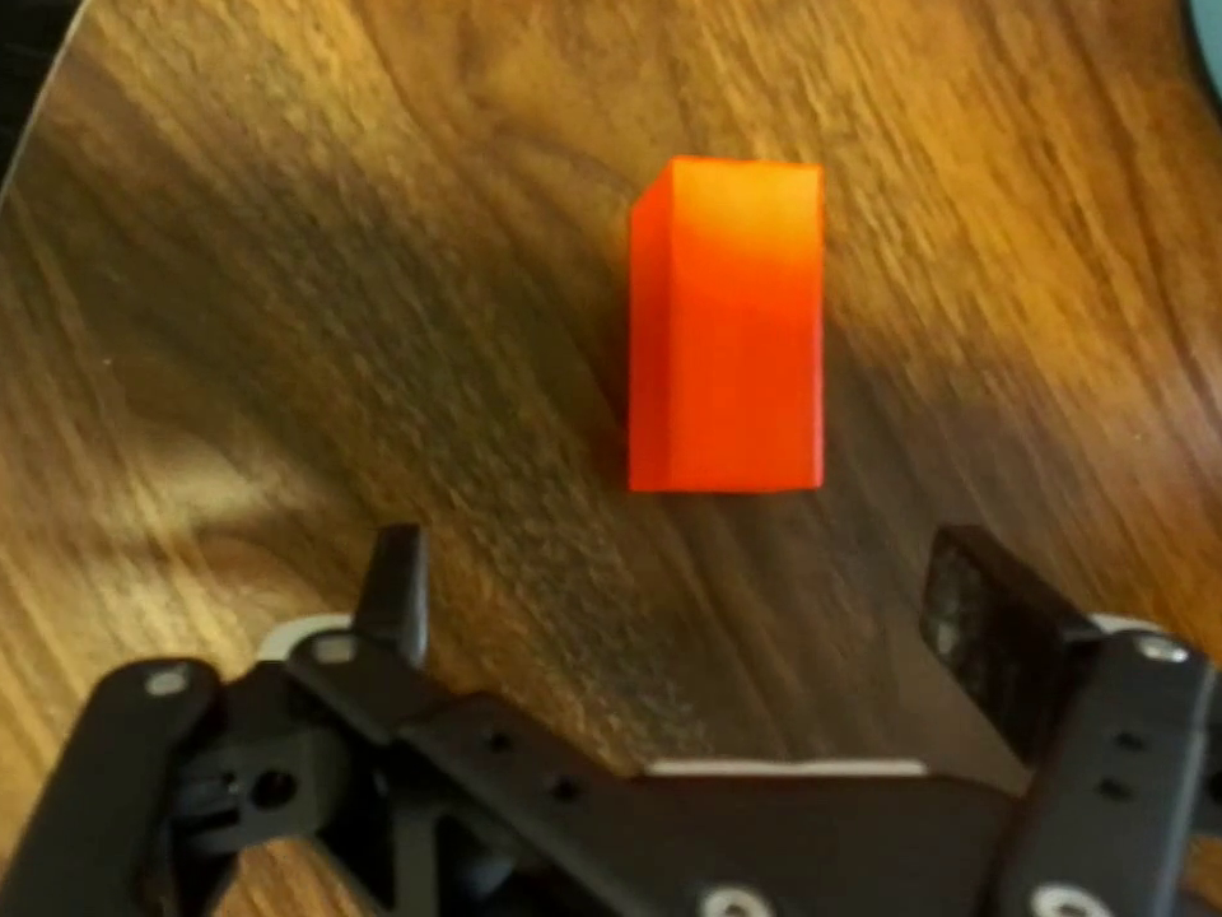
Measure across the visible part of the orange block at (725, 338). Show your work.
True size ≈ 6.0 cm
Opposite edges: (725, 493), (727, 159)
Size in pixels = sqrt((727 - 725)^2 + (493 - 159)^2) = 334 px
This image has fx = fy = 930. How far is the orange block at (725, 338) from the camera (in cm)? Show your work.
Distance from the camera = focal length * true size / size in pixels = 930 * 6.0 / 334 = 16.7 cm
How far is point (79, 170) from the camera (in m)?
0.183
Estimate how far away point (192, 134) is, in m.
0.186
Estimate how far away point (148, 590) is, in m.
0.180
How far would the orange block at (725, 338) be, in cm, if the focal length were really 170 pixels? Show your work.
Distance from the camera = focal length * true size / size in pixels = 170 * 6.0 / 334 = 3.1 cm
